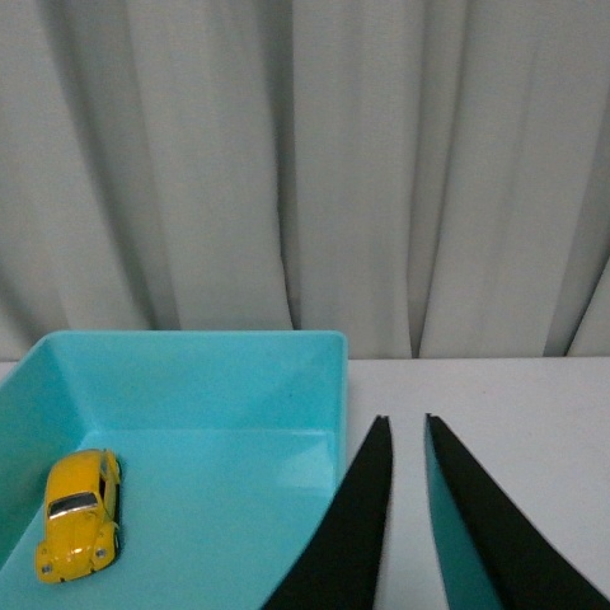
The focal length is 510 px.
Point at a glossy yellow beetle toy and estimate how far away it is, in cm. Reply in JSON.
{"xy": [78, 512], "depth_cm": 33.4}
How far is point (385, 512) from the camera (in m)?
0.074
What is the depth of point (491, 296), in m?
0.502
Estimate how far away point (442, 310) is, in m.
0.511
